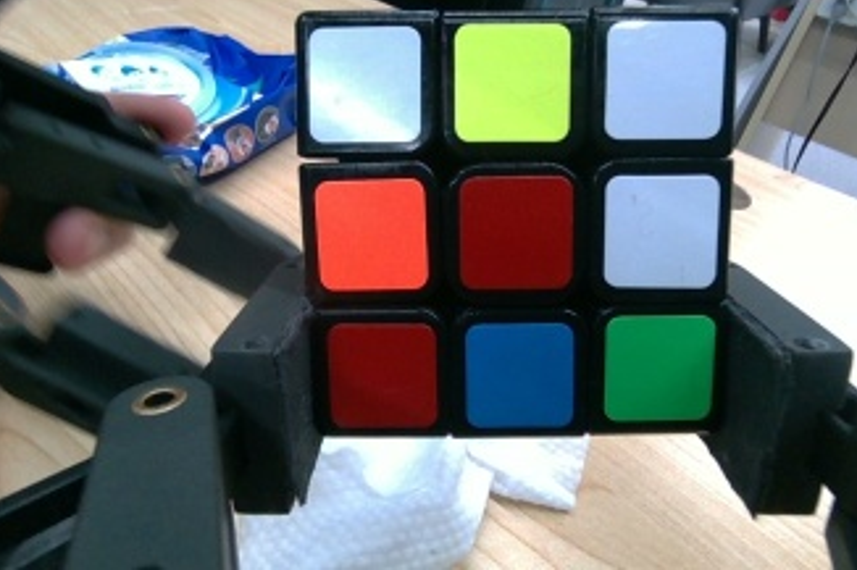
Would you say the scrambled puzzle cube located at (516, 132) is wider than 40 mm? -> yes
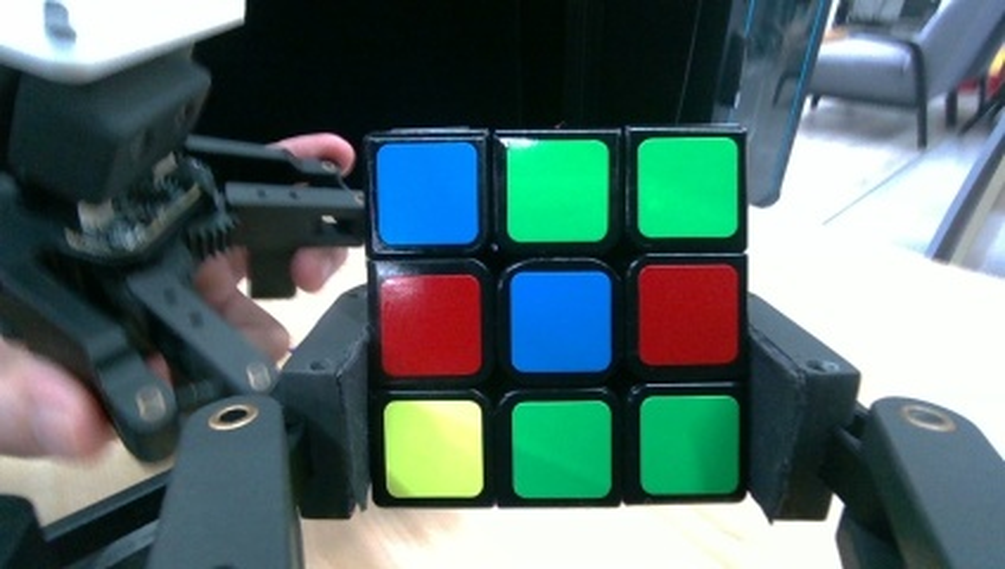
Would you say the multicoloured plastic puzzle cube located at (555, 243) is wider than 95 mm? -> no
